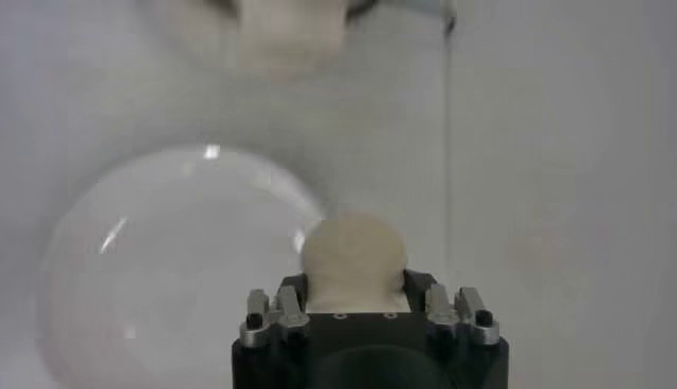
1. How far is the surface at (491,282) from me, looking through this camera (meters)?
0.476
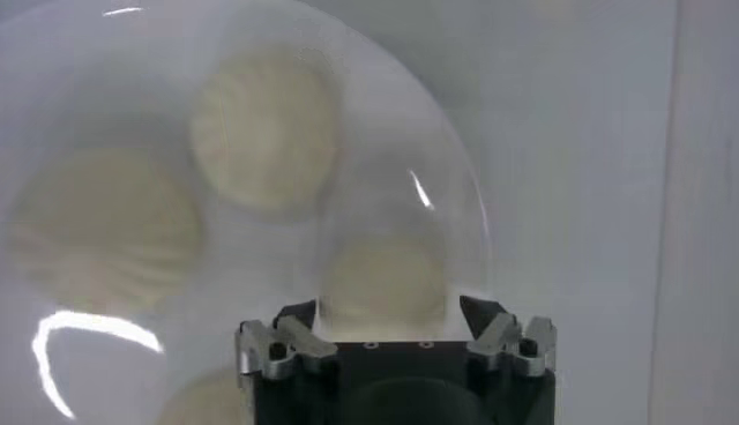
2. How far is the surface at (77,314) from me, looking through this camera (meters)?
0.202
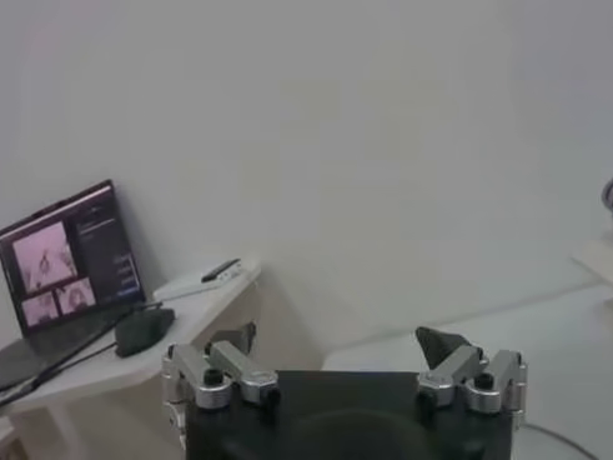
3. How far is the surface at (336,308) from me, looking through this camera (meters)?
0.759
